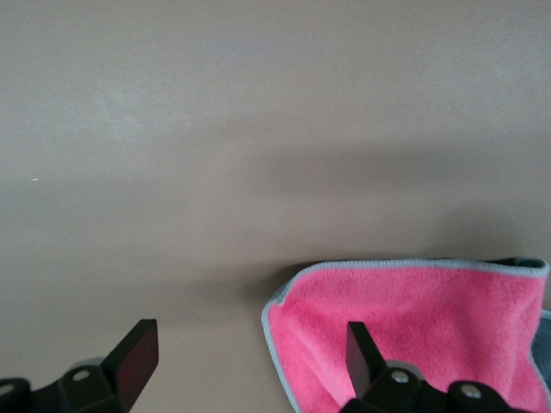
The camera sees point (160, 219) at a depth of 229 mm.
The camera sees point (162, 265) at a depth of 236 mm.
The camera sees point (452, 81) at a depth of 206 mm.
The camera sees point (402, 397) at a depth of 95 mm.
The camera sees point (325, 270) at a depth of 230 mm.
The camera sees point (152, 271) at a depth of 237 mm.
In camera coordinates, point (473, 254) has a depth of 231 mm.
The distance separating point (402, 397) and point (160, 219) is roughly 184 mm.
